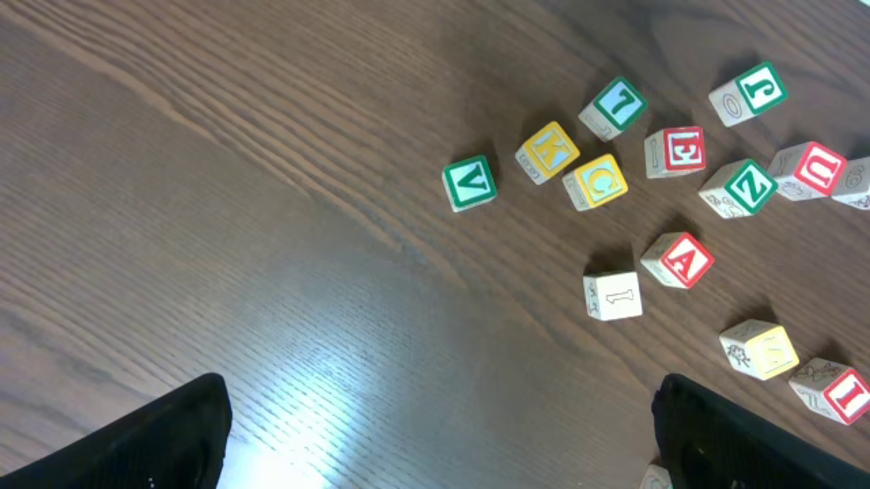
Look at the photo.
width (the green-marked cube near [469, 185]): 3.3 cm.
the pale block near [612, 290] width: 3.5 cm.
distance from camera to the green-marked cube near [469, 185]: 30.2 cm.
